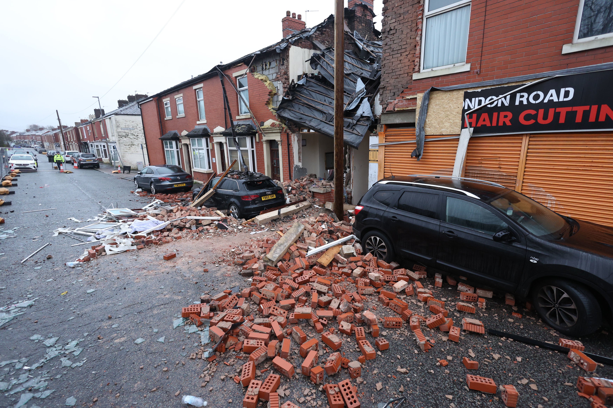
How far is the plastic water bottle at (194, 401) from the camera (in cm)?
281.2
